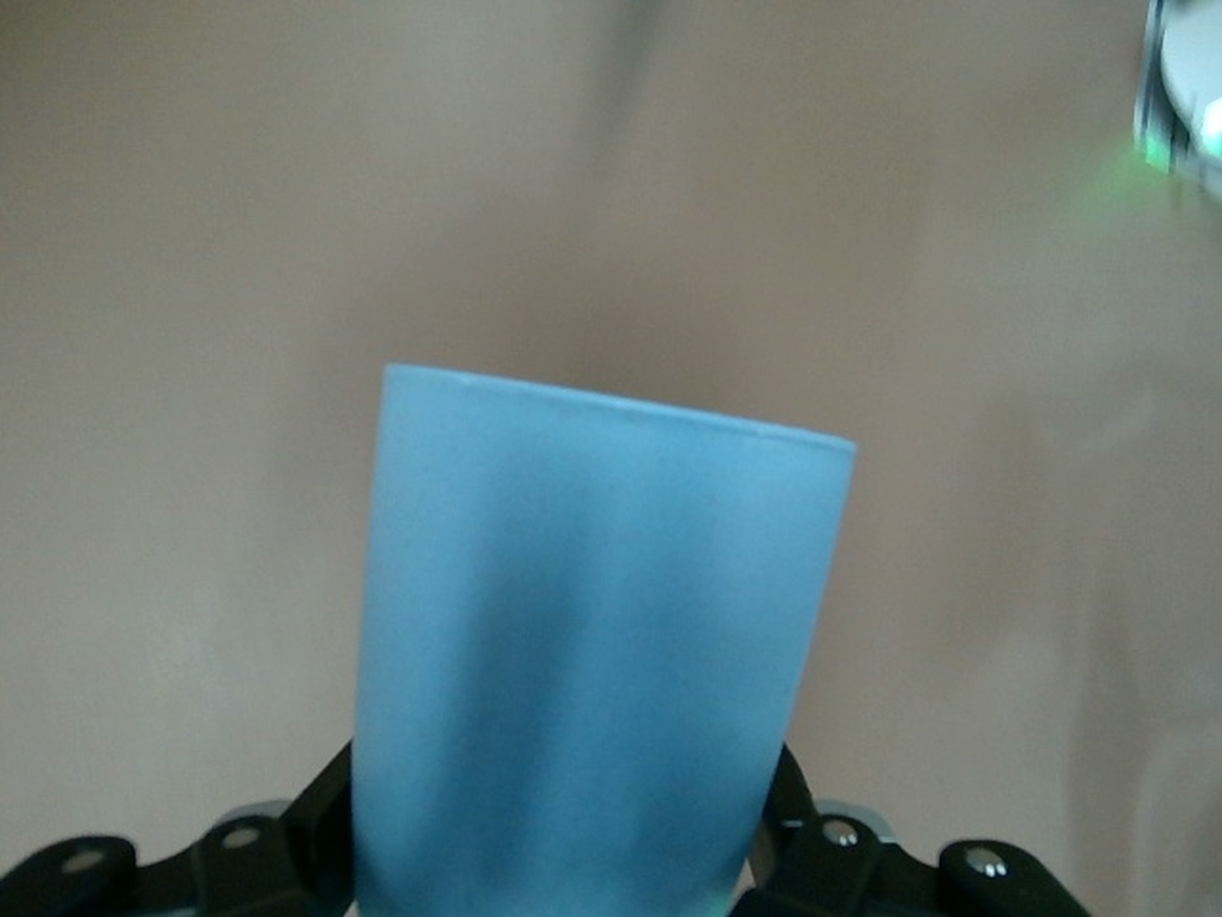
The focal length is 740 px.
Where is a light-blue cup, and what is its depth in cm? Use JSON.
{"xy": [596, 577], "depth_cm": 9.1}
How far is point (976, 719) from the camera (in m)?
0.529
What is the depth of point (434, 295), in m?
0.452
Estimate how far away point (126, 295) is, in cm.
40.0
